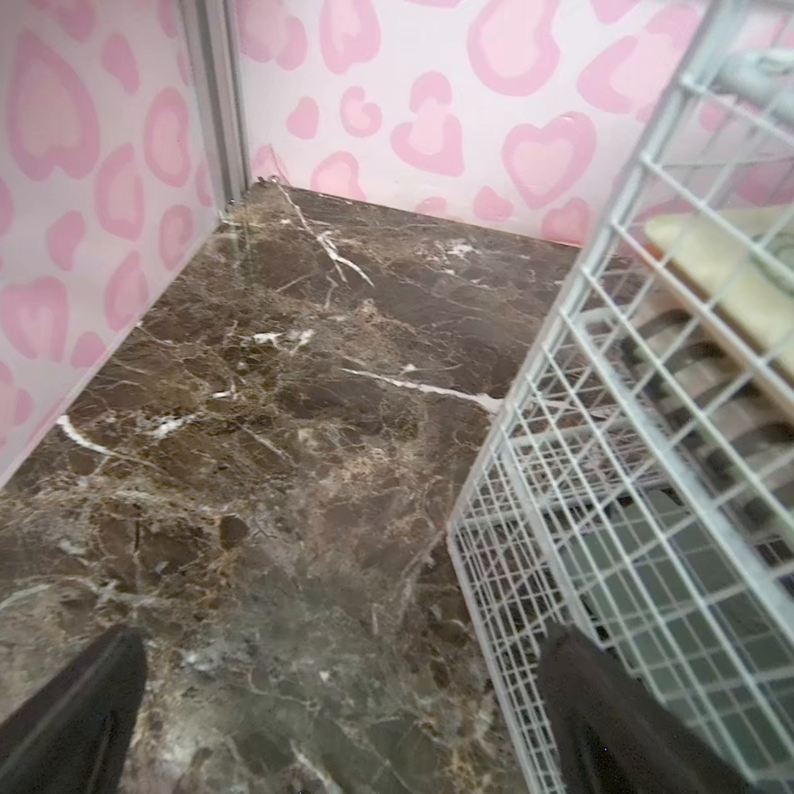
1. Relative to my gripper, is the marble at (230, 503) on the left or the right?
Left
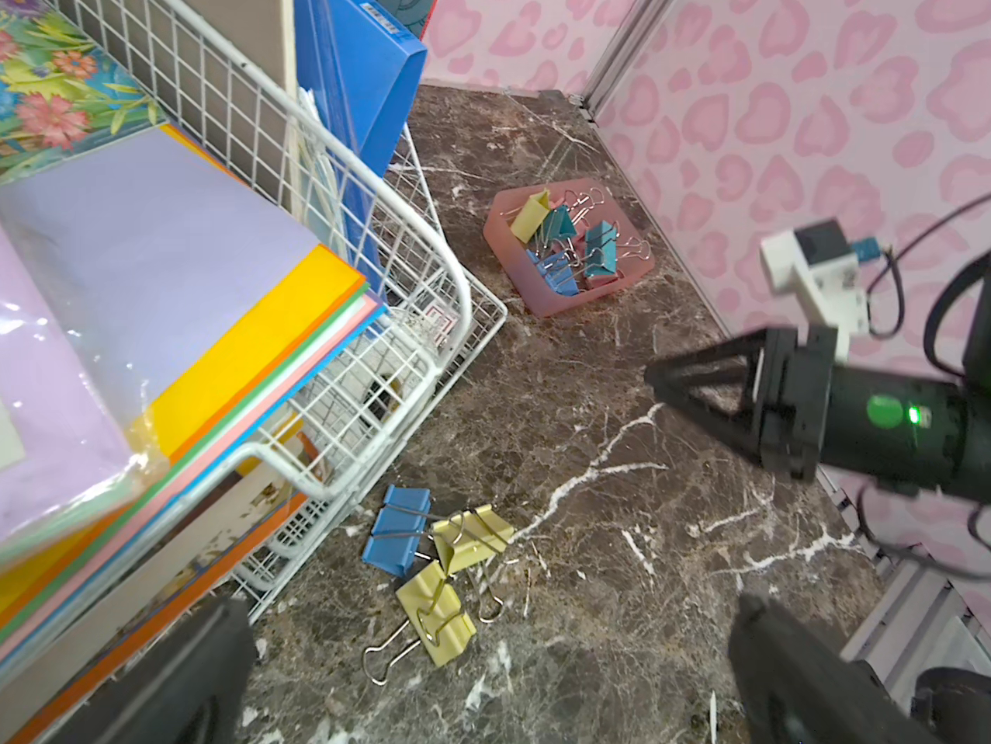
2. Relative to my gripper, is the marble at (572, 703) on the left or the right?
Right
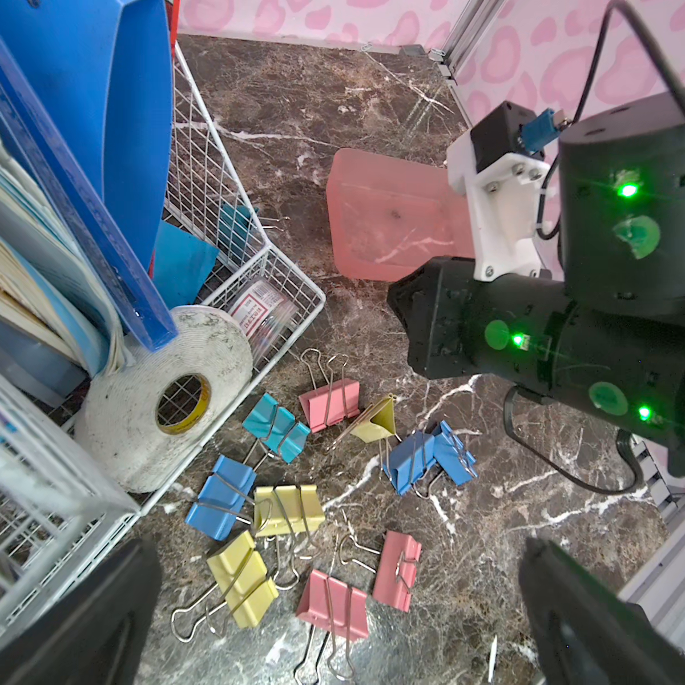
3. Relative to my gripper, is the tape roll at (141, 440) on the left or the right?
Left
